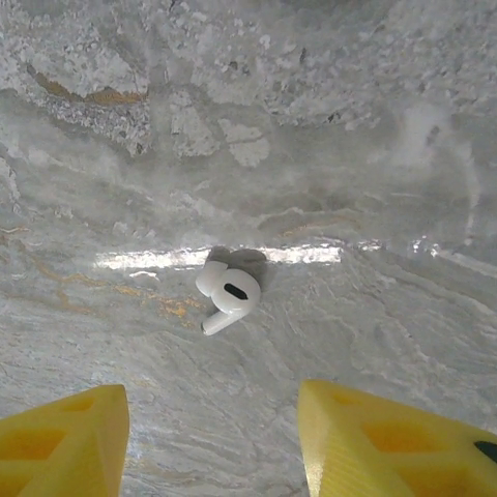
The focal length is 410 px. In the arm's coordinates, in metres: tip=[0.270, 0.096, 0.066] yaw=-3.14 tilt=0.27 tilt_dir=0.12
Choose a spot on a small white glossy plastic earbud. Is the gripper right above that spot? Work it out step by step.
Small white glossy plastic earbud: pixel (228, 293)
Where the gripper would land: (252, 280)
Gap right in the image ≈ -0.008 m
Gap up in the image ≈ -0.005 m
Image right, in the arm's axes = (cos(yaw), sin(yaw)) = (cos(-3.14), sin(-3.14)) = (-1.000, -0.002)
Image up, in the arm's axes = (-sin(yaw), cos(yaw)) = (0.002, -1.000)
Move = gap right * image right + gap up * image up = -0.008 * (-1.000, -0.002) + (-0.005) * (0.002, -1.000) = (0.008, 0.005) m
New position = tip + move = (0.270, 0.096) + (0.008, 0.005) = (0.278, 0.101) m
Length of the move = sqrt(0.008^2 + 0.005^2) = 0.009 m
Lined up (within 0.02 m)? 0.009 < 0.02, so yes
